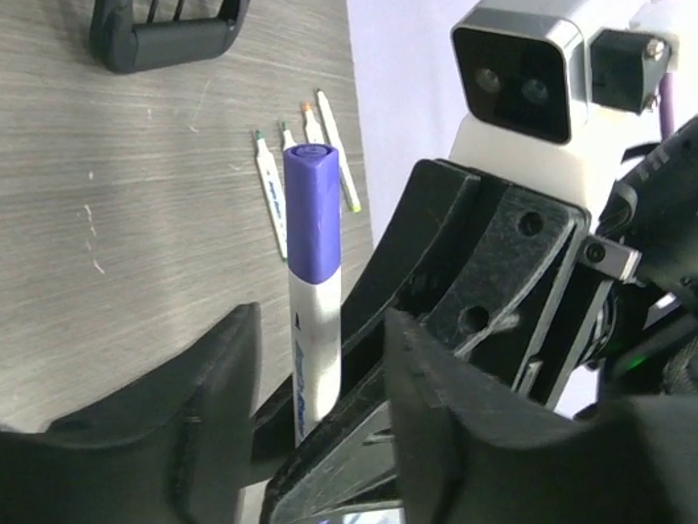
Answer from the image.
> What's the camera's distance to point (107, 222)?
31.9 centimeters
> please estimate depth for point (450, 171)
19.1 centimeters
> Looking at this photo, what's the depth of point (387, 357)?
13.1 centimeters
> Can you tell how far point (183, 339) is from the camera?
36.9 centimeters
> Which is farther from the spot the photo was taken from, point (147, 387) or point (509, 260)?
Point (509, 260)
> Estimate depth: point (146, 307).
34.2 centimeters
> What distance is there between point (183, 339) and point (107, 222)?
9.3 centimeters
